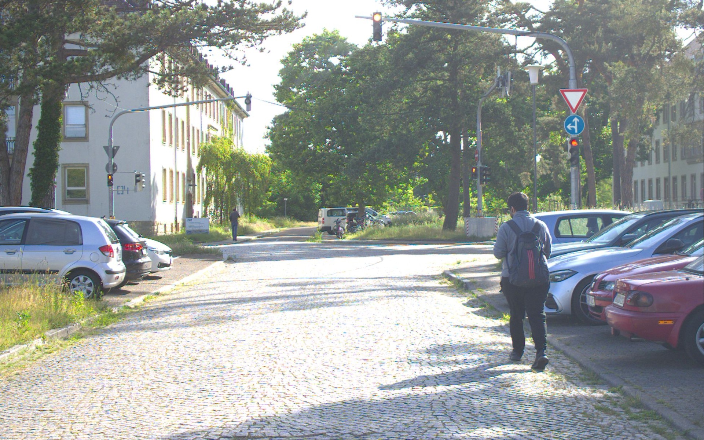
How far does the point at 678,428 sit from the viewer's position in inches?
360

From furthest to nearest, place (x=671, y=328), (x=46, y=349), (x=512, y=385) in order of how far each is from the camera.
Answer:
(x=46, y=349)
(x=671, y=328)
(x=512, y=385)

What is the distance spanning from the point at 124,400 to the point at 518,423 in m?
3.21

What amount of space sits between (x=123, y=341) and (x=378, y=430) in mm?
6802

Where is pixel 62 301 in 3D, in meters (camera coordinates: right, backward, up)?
(-4.03, -17.63, -1.20)

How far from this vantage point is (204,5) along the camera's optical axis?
41.8m

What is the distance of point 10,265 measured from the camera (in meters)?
21.0

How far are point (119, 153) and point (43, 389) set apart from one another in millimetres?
60181

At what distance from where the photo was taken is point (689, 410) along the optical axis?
9.80 meters

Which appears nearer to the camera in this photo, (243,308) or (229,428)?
(229,428)

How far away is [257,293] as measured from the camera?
23.0 m

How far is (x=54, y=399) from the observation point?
10.4m

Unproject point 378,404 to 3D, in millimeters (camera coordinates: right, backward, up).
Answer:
(228, -9864, -1474)

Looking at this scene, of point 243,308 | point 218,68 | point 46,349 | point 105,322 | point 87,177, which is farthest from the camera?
point 87,177

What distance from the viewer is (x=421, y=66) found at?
63.1 metres

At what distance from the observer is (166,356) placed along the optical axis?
42.5 feet

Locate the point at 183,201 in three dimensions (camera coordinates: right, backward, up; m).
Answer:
(-10.33, -78.21, 0.86)

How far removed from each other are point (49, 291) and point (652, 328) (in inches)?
376

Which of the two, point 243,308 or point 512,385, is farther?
point 243,308

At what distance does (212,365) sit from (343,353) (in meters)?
1.58

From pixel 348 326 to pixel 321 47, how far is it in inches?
2550

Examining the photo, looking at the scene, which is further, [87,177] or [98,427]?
[87,177]

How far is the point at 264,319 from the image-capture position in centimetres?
1729
